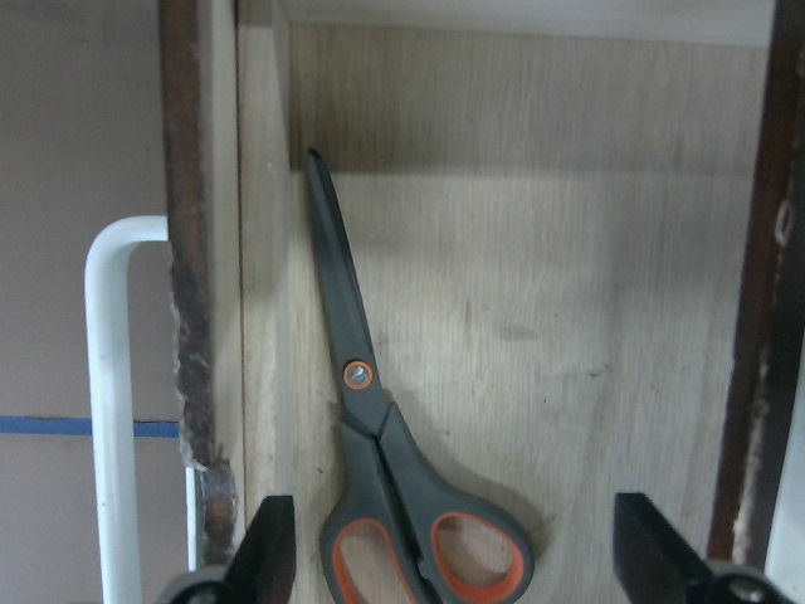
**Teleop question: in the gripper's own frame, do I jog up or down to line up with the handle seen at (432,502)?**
down

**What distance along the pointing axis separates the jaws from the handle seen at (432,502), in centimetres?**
5.8 centimetres

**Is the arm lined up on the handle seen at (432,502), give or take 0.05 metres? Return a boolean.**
true

